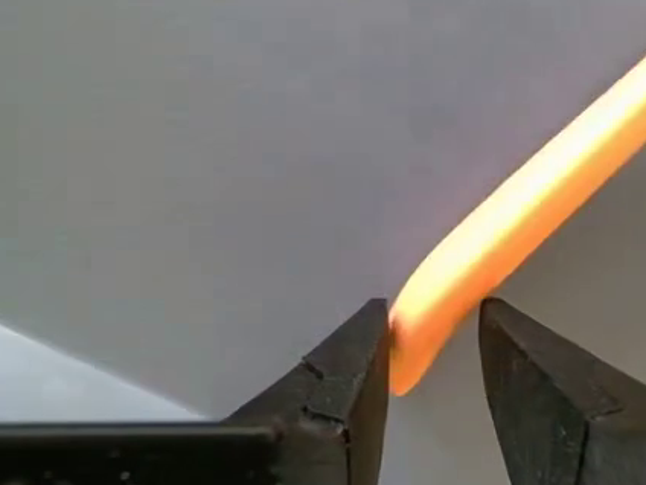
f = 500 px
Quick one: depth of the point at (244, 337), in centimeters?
roughly 13.9 centimeters
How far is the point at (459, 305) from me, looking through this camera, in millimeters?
roughly 105 millimeters
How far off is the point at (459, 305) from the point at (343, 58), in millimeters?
roughly 59 millimeters
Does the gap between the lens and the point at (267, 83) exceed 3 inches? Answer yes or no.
yes
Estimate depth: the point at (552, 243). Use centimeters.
roughly 11.1 centimeters
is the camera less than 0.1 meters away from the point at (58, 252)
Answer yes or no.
no
